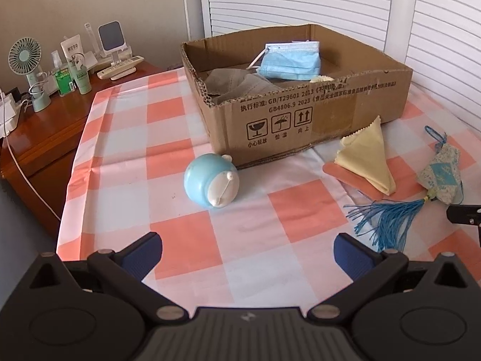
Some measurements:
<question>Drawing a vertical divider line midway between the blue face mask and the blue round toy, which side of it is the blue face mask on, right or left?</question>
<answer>Right.</answer>
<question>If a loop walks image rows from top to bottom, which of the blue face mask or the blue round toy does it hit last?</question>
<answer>The blue round toy.</answer>
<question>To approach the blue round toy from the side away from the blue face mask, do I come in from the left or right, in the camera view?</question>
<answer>Left.</answer>
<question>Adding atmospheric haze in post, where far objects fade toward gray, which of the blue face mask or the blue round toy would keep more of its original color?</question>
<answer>The blue round toy.</answer>
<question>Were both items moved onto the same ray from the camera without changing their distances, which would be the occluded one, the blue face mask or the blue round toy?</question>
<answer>The blue face mask.</answer>
